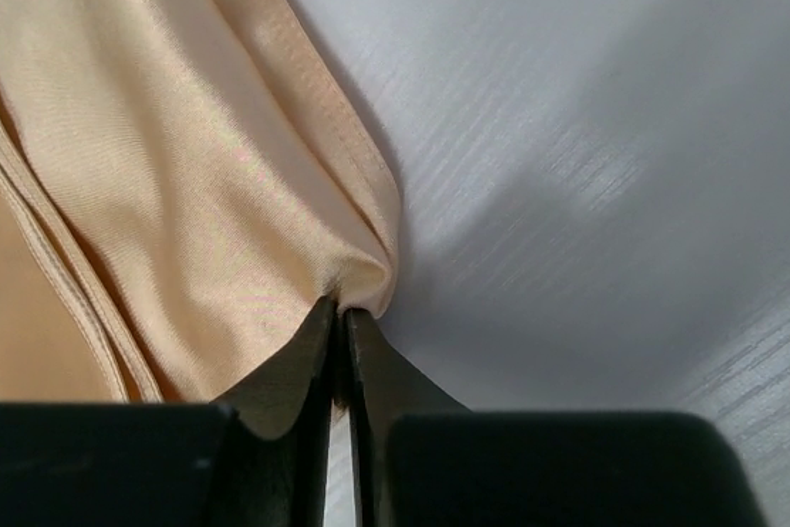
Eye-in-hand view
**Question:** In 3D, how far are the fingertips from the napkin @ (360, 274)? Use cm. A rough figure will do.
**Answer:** Approximately 2 cm.

